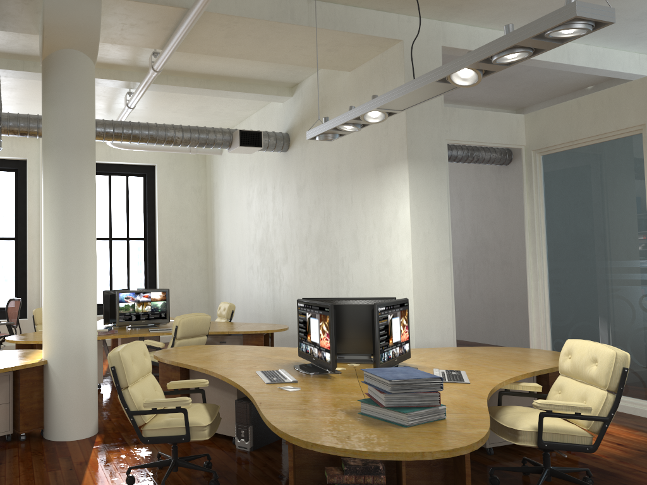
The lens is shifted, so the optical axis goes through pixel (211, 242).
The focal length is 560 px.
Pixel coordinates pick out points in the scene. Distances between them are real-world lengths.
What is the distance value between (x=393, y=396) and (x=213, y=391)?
2.45 meters

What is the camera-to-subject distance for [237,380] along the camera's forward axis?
13.6 ft

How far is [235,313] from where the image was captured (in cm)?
1117

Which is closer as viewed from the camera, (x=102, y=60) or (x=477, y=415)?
(x=477, y=415)

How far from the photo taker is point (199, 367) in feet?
15.5

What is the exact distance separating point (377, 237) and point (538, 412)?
3198mm

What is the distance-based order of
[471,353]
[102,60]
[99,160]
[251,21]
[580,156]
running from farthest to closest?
[99,160] > [102,60] > [580,156] > [251,21] > [471,353]

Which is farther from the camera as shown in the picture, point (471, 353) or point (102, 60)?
point (102, 60)

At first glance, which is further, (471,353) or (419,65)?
(419,65)

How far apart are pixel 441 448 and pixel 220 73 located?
6.70 m

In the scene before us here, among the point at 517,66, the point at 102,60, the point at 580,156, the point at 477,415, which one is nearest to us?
the point at 477,415

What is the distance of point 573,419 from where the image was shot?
139 inches

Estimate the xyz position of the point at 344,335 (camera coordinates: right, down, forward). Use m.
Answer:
(1.15, 0.81, 4.88)

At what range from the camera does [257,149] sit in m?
8.66

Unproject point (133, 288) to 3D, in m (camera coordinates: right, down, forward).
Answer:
(-2.84, 1.69, 20.44)

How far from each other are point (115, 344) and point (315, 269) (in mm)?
3915

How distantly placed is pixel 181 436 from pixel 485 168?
9.69 meters

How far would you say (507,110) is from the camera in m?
10.4

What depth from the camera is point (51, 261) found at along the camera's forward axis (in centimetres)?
530

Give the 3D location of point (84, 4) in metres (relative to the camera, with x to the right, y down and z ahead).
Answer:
(-1.19, -2.22, 5.22)

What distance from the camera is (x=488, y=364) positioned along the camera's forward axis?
462 centimetres

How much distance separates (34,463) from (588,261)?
20.1ft

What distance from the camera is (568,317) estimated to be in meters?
6.48
